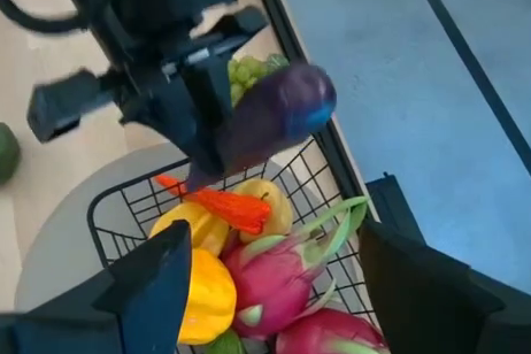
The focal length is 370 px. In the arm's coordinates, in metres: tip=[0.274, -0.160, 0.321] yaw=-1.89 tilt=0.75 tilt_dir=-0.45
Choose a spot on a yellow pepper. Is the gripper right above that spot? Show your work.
Yellow pepper: pixel (213, 293)
Spot straight below the gripper: (212, 297)
Error right in the picture ≈ 0.000 m
Error up in the picture ≈ 0.003 m
Picture right, in the arm's axes = (cos(yaw), sin(yaw)) = (cos(-1.89), sin(-1.89)) = (-0.314, -0.949)
Picture up, in the arm's axes = (-sin(yaw), cos(yaw)) = (0.949, -0.314)
Move = error right × picture right + error up × picture up = 0.000 × (-0.314, -0.949) + 0.003 × (0.949, -0.314) = (0.003, -0.001) m
Target = tip + move = (0.274, -0.160) + (0.003, -0.001) = (0.277, -0.161) m
Distance to move = √(0.003² + (-0.001)²) = 0.003 m
Lined up (within 0.02 m)? 0.003 < 0.02, so yes
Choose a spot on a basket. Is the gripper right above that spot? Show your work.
Basket: pixel (138, 197)
Spot straight below the gripper: (212, 297)
Error right in the picture ≈ -0.082 m
Error up in the picture ≈ 0.119 m
Picture right, in the arm's axes = (cos(yaw), sin(yaw)) = (cos(-1.89), sin(-1.89)) = (-0.314, -0.949)
Picture up, in the arm's axes = (-sin(yaw), cos(yaw)) = (0.949, -0.314)
Move = error right × picture right + error up × picture up = -0.082 × (-0.314, -0.949) + 0.119 × (0.949, -0.314) = (0.139, 0.040) m
Target = tip + move = (0.274, -0.160) + (0.139, 0.040) = (0.413, -0.120) m
Distance to move = √(0.139² + 0.040²) = 0.145 m
Lined up (within 0.02 m)? 0.145 ≥ 0.02, so no
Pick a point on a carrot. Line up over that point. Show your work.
Carrot: pixel (243, 210)
Spot straight below the gripper: (212, 297)
Error right in the picture ≈ 0.028 m
Error up in the picture ≈ 0.080 m
Picture right, in the arm's axes = (cos(yaw), sin(yaw)) = (cos(-1.89), sin(-1.89)) = (-0.314, -0.949)
Picture up, in the arm's axes = (-sin(yaw), cos(yaw)) = (0.949, -0.314)
Move = error right × picture right + error up × picture up = 0.028 × (-0.314, -0.949) + 0.080 × (0.949, -0.314) = (0.067, -0.052) m
Target = tip + move = (0.274, -0.160) + (0.067, -0.052) = (0.341, -0.212) m
Distance to move = √(0.067² + (-0.052)²) = 0.085 m
Lined up before moving (within 0.02 m)? 0.085 ≥ 0.02, so no
